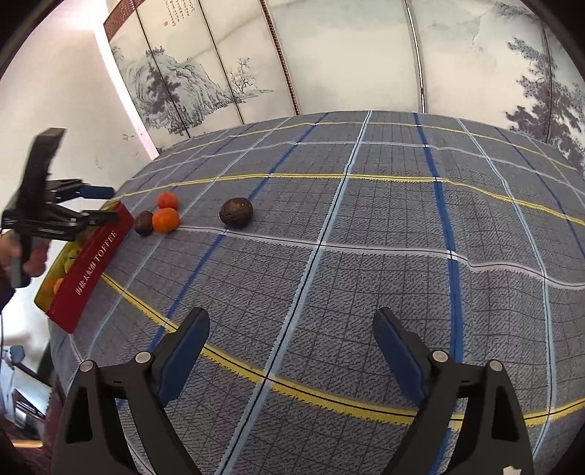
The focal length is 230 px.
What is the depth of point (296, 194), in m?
0.243
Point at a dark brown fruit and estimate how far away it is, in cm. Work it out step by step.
Pixel: (236, 212)
Edge pixels: (225, 224), (248, 201)
Size in the image = √((248 - 225)² + (224 - 201)²) = 33 px
Real size ≈ 3.3 cm
Depth = focal length · real size / size in the image = 230 · 3.3 / 33 = 23.0 cm
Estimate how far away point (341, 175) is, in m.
0.250
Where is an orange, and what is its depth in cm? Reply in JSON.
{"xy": [165, 220], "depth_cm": 24.6}
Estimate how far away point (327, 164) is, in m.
0.276
